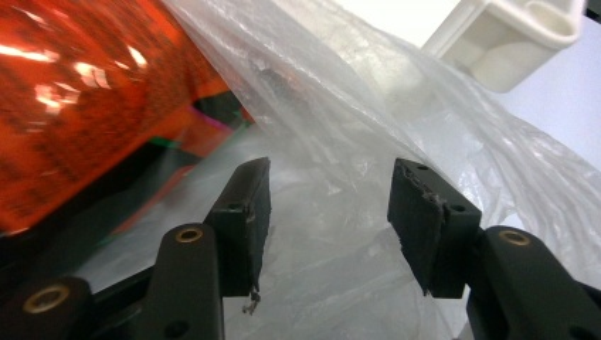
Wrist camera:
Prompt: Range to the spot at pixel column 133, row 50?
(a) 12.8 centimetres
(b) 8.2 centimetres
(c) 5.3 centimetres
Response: (b) 8.2 centimetres

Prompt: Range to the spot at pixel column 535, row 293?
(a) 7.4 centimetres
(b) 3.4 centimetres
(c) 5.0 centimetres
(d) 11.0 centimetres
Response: (c) 5.0 centimetres

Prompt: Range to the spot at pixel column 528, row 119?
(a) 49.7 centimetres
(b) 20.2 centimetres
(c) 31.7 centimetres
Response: (b) 20.2 centimetres

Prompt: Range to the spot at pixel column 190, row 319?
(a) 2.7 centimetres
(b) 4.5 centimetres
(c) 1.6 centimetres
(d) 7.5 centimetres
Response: (b) 4.5 centimetres

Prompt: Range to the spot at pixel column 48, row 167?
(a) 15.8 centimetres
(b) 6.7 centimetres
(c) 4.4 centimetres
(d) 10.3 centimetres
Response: (b) 6.7 centimetres

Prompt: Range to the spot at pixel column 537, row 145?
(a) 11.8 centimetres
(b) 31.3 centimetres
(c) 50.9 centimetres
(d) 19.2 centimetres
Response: (d) 19.2 centimetres

